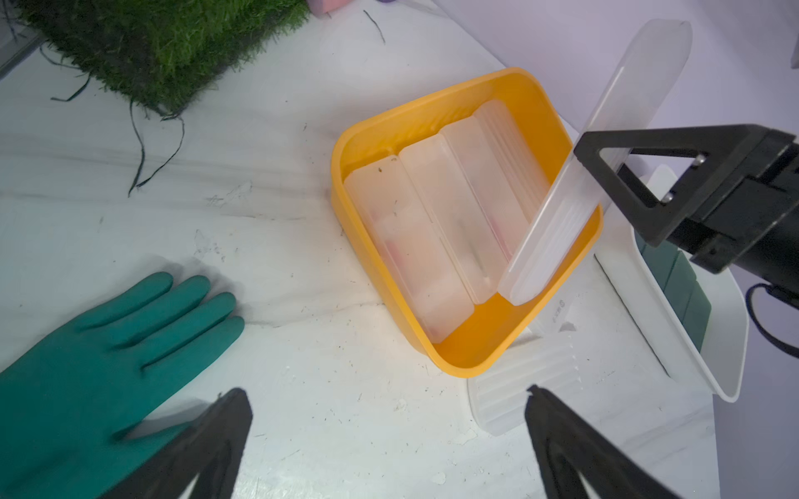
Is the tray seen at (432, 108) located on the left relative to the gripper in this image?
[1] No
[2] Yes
[1]
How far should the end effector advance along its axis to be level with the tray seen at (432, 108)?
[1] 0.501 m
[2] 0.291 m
[2]
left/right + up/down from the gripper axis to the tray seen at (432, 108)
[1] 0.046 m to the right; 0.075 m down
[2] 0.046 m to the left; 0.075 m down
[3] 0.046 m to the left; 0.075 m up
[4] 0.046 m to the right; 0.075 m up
[4]
